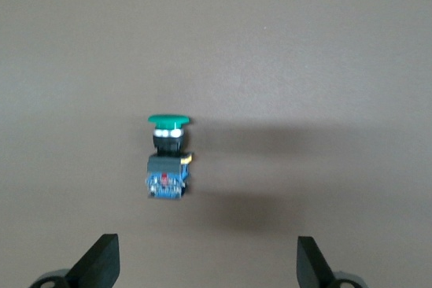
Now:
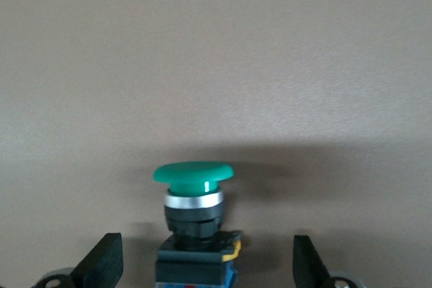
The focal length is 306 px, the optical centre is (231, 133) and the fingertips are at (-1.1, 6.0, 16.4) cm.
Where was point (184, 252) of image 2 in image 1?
[162, 157]
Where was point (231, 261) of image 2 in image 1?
[186, 165]
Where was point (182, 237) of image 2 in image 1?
[161, 150]
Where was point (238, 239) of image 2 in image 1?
[190, 155]
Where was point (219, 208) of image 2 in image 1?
[180, 137]
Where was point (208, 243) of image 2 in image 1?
[174, 154]
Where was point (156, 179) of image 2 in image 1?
[148, 120]
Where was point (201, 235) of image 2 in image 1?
[170, 150]
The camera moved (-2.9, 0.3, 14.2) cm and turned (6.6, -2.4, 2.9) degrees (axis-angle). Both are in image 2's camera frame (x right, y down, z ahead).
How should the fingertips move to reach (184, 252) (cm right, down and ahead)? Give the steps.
Match in image 1: (162, 157)
Lens distortion: small
Without the rotation = (162, 157) rotated by (-6.6, 2.4, -2.9) degrees = (177, 196)
Disparity in y = 196 - 252 = -56 px
Pixels from centre = 196 - 133 = 63 px
Depth = (focal length * move down - pixels from centre * move ahead) / disparity = (306 * 0.3 - 63 * 14.2) / (-56) = (91.8 - 894.6) / (-56) = -802.8 / (-56) = 14.3 cm
Right of the camera = (x - centre x) * depth / focal length = (184 - 231) * 14.3 / 306 = -2.2 cm
Down from the camera = (y - centre y) * depth / focal length = (252 - 133) * 14.3 / 306 = 5.6 cm
From the fingertips = (right, down, depth) - fingertips = (-2.2, 5.6, 14.3) - (-1.1, 6.0, 16.4) = (-1.1, -0.4, -2.1) cm
Would closing now pinch that exact spot? yes
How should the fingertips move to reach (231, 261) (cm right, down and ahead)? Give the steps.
Match in image 1: (186, 165)
Lens distortion: small
Without the rotation = (186, 165) rotated by (-6.6, 2.4, -2.9) degrees = (201, 203)
Disparity in y = 203 - 261 = -58 px
Pixels from centre = 203 - 133 = 70 px
Depth = (focal length * move down - pixels from centre * move ahead) / disparity = (306 * 0.3 - 70 * 14.2) / (-58) = (91.8 - 994) / (-58) = -902.2 / (-58) = 15.6 cm
Right of the camera = (x - centre x) * depth / focal length = (231 - 231) * 15.6 / 306 = 0.0 cm
Down from the camera = (y - centre y) * depth / focal length = (261 - 133) * 15.6 / 306 = 6.5 cm
From the fingertips = (right, down, depth) - fingertips = (0.0, 6.5, 15.6) - (-1.1, 6.0, 16.4) = (1.1, 0.5, -0.8) cm
Would closing now pinch that exact spot? yes
